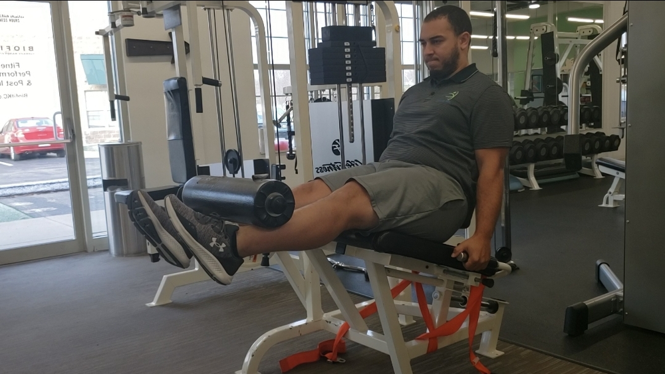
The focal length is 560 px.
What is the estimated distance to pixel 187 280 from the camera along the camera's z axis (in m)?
2.91

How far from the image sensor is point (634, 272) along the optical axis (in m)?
2.18

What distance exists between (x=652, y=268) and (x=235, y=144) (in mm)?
3495

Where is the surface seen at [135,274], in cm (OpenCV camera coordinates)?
(-122, 54, 347)

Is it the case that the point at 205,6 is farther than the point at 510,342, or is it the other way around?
the point at 205,6

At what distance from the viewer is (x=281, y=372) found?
1.97 m

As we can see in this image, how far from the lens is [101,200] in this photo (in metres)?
4.35

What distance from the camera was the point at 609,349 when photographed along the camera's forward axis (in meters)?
1.97

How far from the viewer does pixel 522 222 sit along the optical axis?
4.38 metres

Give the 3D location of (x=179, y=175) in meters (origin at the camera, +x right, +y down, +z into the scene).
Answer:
(-0.79, -0.06, 2.88)

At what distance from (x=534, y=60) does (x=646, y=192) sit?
632 centimetres

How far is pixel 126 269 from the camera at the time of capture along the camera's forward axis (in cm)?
362

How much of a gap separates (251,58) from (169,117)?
2.09 meters

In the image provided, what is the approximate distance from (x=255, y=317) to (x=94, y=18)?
2874mm

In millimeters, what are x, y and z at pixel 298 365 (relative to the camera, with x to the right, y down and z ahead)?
(-123, 642, 2010)

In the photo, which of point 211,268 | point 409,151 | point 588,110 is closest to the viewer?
point 211,268

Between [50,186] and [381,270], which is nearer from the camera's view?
[381,270]

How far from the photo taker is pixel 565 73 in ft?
22.0

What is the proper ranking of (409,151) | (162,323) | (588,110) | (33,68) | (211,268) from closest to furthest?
(211,268), (409,151), (162,323), (33,68), (588,110)

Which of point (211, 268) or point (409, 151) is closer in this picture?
point (211, 268)

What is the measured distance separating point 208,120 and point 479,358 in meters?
3.27

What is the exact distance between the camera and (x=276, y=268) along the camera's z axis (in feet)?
11.2

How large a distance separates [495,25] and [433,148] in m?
1.59
